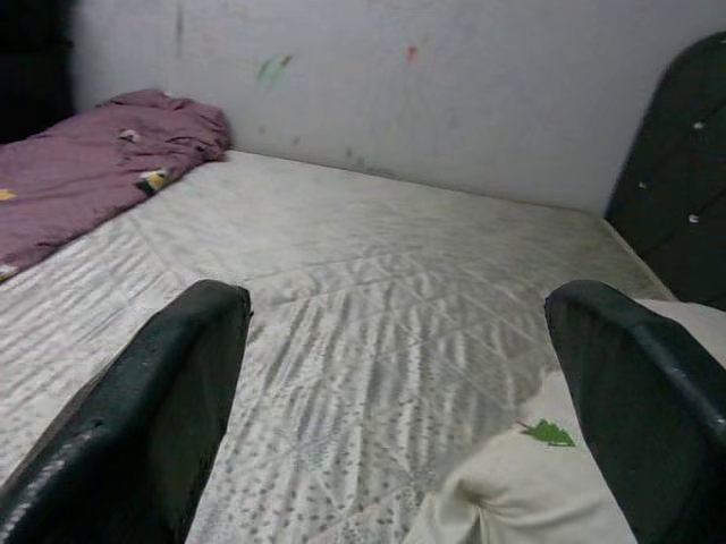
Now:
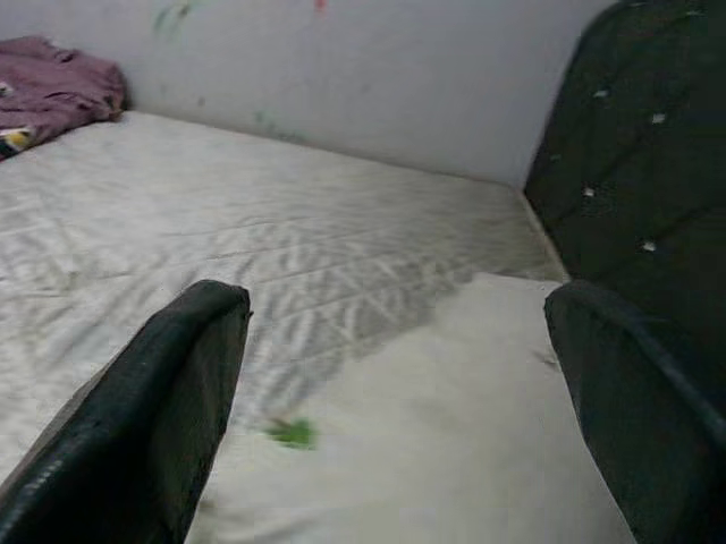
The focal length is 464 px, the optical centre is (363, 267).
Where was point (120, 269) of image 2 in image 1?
[285, 295]
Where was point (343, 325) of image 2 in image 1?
[492, 346]
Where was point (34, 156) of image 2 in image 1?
[170, 196]
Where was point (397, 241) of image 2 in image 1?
[509, 268]
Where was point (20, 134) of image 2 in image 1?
[158, 176]
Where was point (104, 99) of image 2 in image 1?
[215, 141]
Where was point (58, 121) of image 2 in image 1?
[182, 163]
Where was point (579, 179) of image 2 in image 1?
[679, 207]
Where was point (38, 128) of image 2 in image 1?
[170, 170]
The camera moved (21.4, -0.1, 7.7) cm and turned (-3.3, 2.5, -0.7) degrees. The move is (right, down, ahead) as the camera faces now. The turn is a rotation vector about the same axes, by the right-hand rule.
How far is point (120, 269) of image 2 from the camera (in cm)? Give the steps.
Match in image 1: (285, 295)
Lens distortion: small
With the camera's turn undone = (285, 295) rotated by (3.3, -2.5, 0.7) degrees = (264, 267)
Parallax in x = 264 − 120 = 144 px
Pixels from centre = 264 − 363 = -99 px
Depth = (focal length × move right − pixels from centre × move ahead) / parallax = (464 × 21.4 − (-99) × 7.7) / 144 = (9929.6 − (-762.3)) / 144 = 10691.9 / 144 = 74.2 cm
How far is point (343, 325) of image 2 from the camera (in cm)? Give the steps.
Match in image 1: (492, 346)
Lens distortion: small
With the camera's turn undone = (492, 346) rotated by (3.3, -2.5, 0.7) degrees = (469, 319)
Parallax in x = 469 − 343 = 126 px
Pixels from centre = 469 − 363 = 106 px
Depth = (focal length × move right − pixels from centre × move ahead) / parallax = (464 × 21.4 − 106 × 7.7) / 126 = (9929.6 − 816.2) / 126 = 9113.4 / 126 = 72.3 cm
